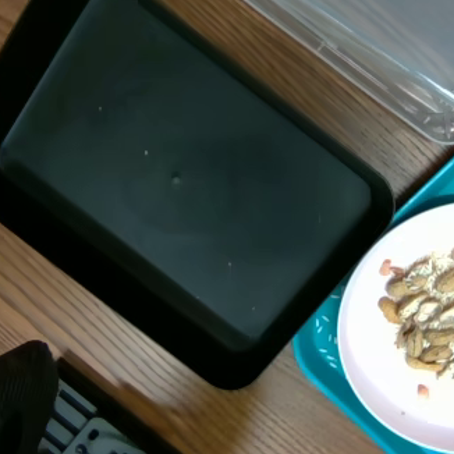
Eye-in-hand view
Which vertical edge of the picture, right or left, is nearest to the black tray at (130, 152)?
Left.

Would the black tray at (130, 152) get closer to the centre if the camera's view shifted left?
Yes.

